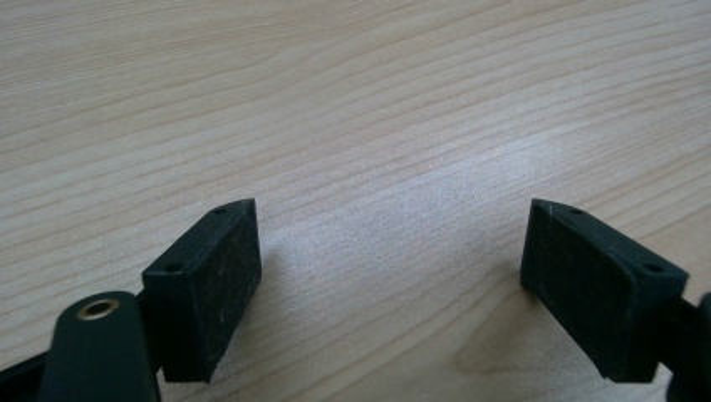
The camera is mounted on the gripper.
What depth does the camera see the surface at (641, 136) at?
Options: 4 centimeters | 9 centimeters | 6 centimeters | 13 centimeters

13 centimeters

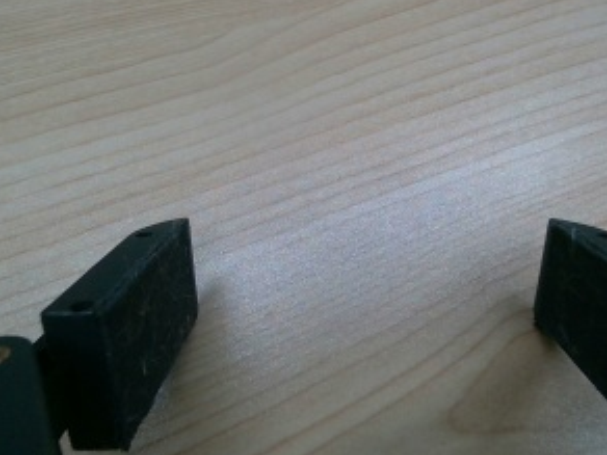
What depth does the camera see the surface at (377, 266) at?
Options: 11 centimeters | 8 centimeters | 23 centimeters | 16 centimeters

11 centimeters

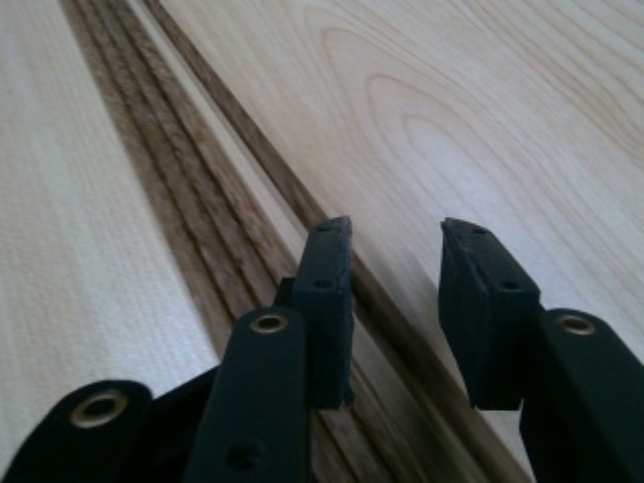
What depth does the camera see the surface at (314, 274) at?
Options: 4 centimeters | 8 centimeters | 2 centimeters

8 centimeters

